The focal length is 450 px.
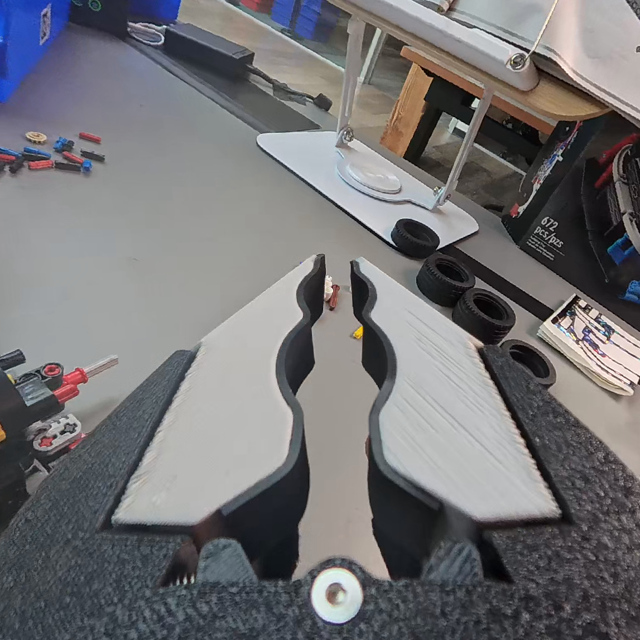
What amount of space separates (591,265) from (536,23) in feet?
0.798

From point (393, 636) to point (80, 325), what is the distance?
0.731 ft

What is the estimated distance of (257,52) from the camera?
347.2cm

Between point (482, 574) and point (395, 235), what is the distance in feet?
1.142

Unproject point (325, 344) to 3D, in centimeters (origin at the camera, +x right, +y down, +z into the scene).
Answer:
(0.4, 1.4, 27.6)

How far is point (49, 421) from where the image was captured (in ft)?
0.558

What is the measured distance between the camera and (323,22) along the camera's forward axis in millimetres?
4462

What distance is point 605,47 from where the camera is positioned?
0.961 ft

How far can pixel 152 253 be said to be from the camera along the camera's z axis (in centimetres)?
28.7

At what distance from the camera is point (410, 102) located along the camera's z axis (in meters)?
2.487

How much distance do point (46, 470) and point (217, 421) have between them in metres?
0.115

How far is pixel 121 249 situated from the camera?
0.280 metres

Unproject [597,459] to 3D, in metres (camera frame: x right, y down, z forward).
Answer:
(0.045, 0.022, 0.071)

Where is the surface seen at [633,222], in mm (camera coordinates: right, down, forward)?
(296, -93, 406)

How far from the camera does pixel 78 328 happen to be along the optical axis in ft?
0.750

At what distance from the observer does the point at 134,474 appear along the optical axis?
0.236 ft
